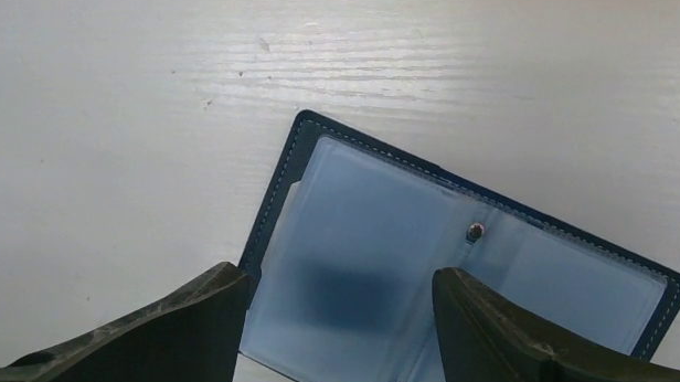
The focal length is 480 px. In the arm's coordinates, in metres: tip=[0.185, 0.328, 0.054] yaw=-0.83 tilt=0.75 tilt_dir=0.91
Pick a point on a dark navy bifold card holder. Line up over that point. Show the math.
Dark navy bifold card holder: at (371, 219)
Where the gripper would land: (353, 254)
Offset right in the image ≈ 0.006 m
Offset up in the image ≈ 0.014 m
Image right, in the arm's axes = (cos(yaw), sin(yaw)) = (cos(-0.83), sin(-0.83)) = (0.675, -0.738)
Image up, in the arm's axes = (-sin(yaw), cos(yaw)) = (0.738, 0.675)
Move = offset right × image right + offset up × image up = 0.006 × (0.675, -0.738) + 0.014 × (0.738, 0.675) = (0.014, 0.005) m
Goal = tip + move = (0.185, 0.328) + (0.014, 0.005) = (0.199, 0.333) m
Distance to move = √(0.014² + 0.005²) = 0.015 m
Already lined up (within 0.02 m)? 0.015 < 0.02, so yes
